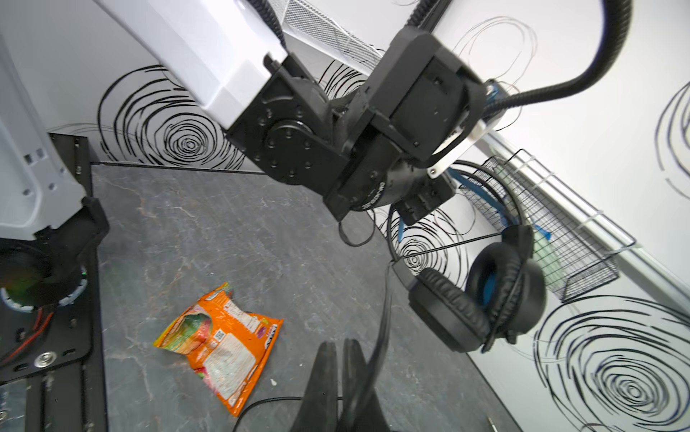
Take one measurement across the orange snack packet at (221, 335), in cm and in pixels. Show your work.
True size ≈ 13.9 cm
Edge pixels: (189, 307), (261, 371)
Apparent size = √((261 - 189)² + (371 - 307)²) = 96 px
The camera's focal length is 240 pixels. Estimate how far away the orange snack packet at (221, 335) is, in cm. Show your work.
Depth = focal length · true size / apparent size = 240 · 13.9 / 96 = 34.8 cm
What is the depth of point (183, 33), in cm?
13.1
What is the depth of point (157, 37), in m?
0.132
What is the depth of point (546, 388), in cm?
58.1
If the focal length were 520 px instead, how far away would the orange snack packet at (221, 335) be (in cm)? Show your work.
Depth = focal length · true size / apparent size = 520 · 13.9 / 96 = 75.3 cm
